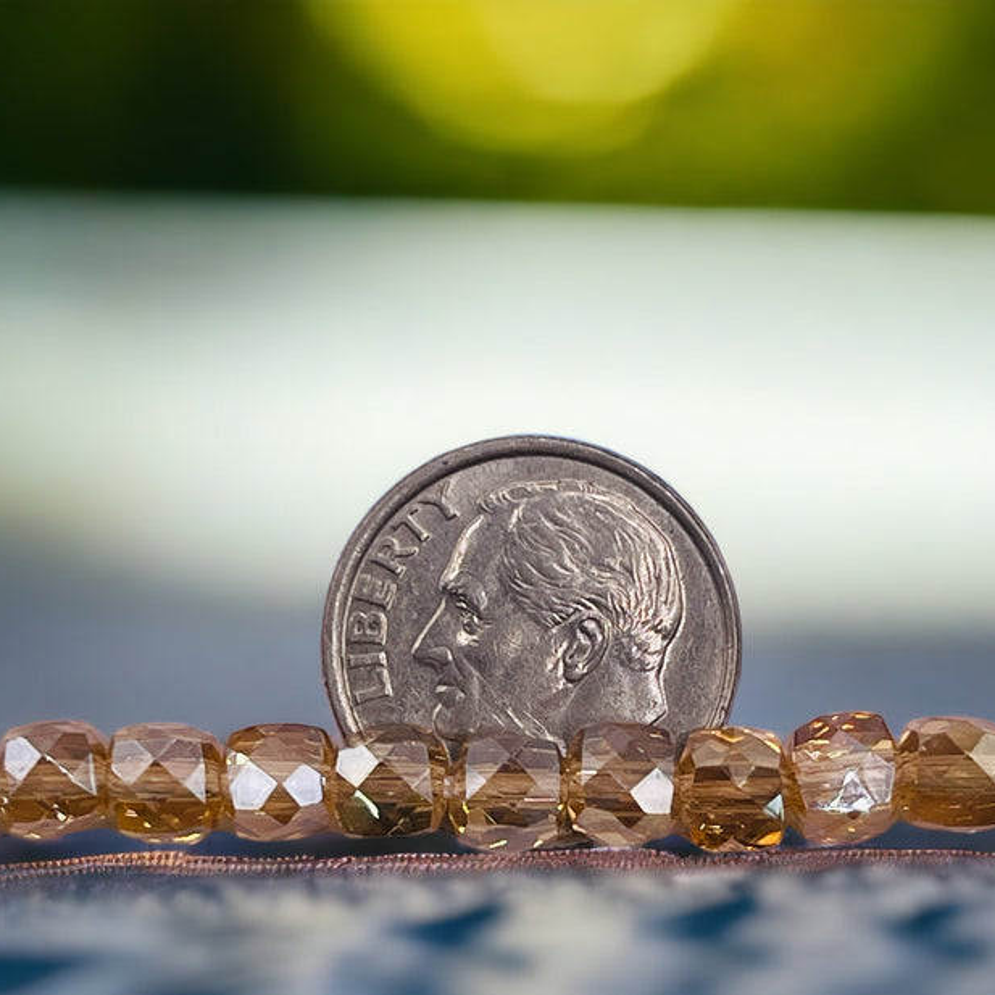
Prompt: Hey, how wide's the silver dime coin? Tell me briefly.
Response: The silver dime coin is approximately 18 mm in width.

